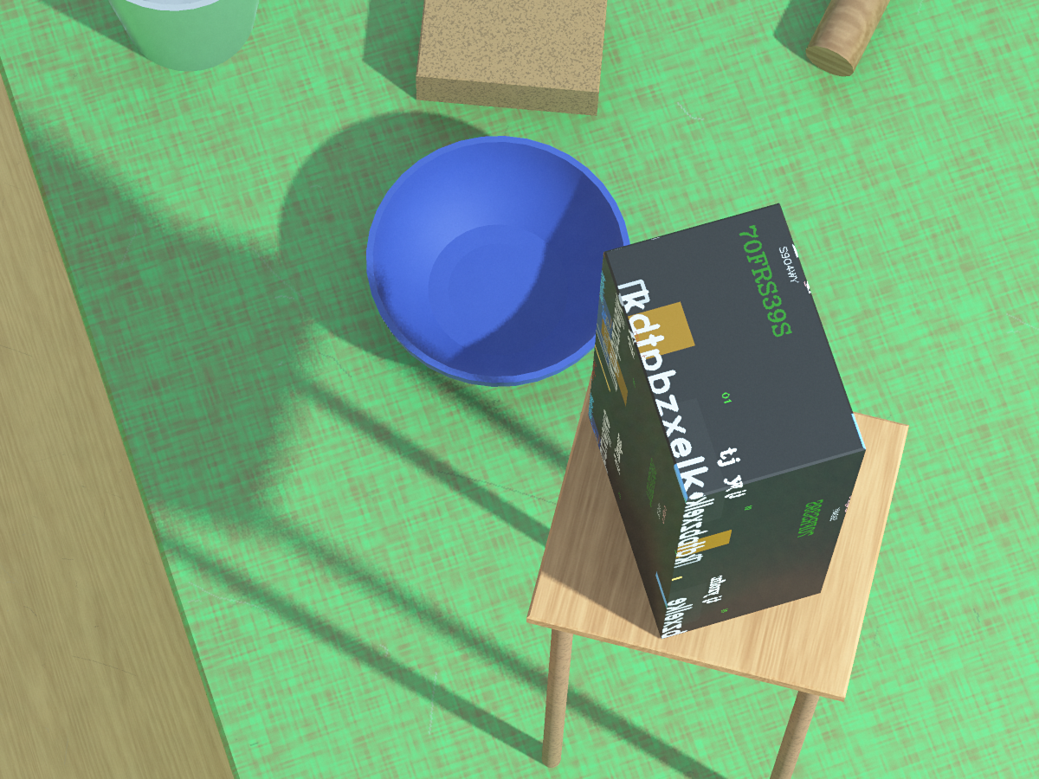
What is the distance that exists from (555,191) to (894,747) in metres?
0.298

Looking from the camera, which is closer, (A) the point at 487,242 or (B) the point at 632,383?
(B) the point at 632,383

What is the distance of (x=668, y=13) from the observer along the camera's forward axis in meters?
1.784

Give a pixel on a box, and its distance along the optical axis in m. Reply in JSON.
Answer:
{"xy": [721, 419], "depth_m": 1.262}

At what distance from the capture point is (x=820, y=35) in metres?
1.757

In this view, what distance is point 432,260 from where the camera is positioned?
173.5 cm

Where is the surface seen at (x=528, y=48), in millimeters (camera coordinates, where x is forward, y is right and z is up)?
(1746, 4, 158)

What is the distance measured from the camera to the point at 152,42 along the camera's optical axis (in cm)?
173.4

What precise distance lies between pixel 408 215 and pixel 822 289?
0.640ft

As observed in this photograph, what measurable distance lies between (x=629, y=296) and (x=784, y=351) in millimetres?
56

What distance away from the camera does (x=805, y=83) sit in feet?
5.818

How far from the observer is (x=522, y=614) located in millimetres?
1686

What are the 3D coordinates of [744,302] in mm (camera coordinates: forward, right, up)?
(1276, 76, 30)

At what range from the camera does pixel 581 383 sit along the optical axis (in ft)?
5.651

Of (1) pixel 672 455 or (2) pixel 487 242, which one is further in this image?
(2) pixel 487 242

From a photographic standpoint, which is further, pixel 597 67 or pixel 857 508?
pixel 597 67

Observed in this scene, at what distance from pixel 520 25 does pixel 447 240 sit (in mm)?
107

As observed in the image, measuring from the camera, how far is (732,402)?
1264 mm
